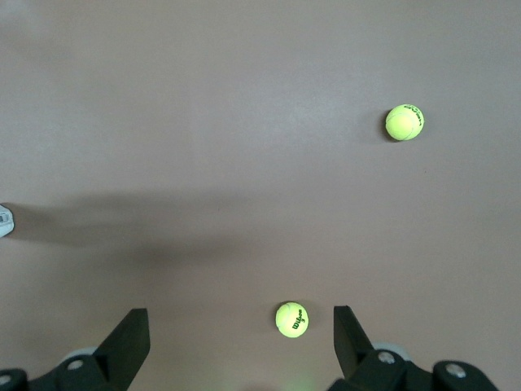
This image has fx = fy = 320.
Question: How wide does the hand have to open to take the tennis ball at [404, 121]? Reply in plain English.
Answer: It measures about 7 centimeters.

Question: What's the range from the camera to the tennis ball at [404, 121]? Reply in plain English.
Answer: Somewhere near 58 centimeters.

